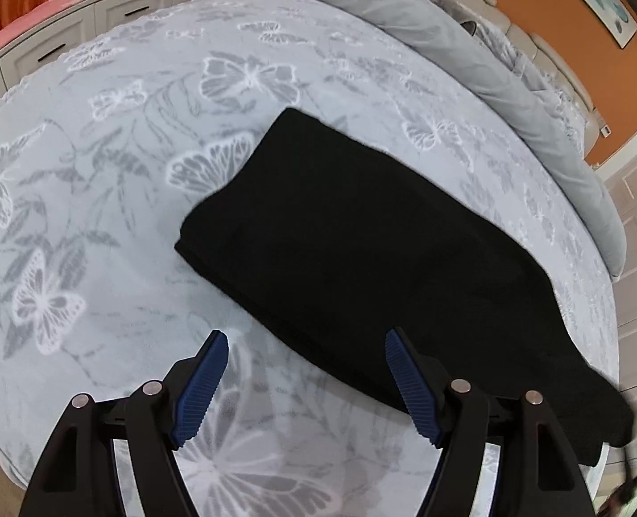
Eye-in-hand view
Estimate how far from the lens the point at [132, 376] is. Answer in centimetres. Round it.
Estimated at 12 cm.
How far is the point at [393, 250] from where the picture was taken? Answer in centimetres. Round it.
Estimated at 21 cm.
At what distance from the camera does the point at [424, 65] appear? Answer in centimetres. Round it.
The depth is 55 cm.
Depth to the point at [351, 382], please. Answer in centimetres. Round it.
About 17 cm from the camera.
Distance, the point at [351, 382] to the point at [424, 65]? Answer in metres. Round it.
Close to 0.74 m.
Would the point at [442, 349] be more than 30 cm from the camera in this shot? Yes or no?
No
